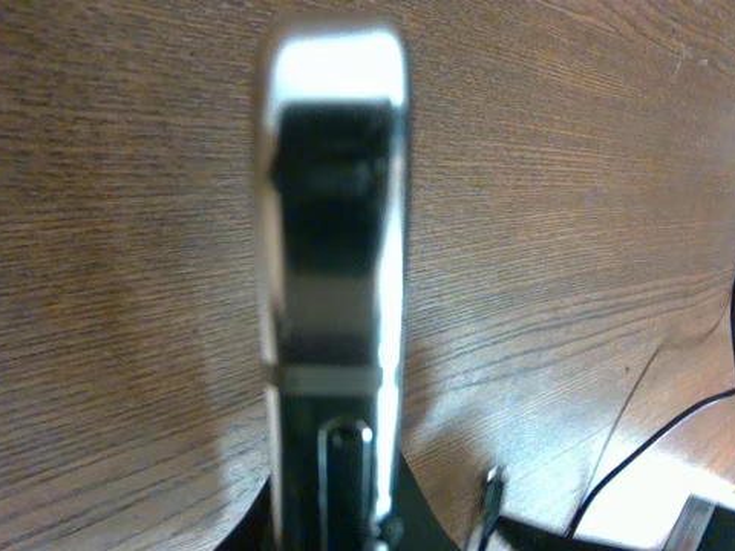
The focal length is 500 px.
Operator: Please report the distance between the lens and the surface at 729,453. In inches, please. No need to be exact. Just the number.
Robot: 26
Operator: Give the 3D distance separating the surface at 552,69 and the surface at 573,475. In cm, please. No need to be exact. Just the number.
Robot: 26
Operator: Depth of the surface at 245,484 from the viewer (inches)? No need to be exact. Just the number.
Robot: 6
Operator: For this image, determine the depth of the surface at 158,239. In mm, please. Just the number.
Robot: 121
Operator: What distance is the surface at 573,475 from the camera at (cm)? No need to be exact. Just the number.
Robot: 33
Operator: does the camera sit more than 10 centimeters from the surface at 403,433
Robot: yes
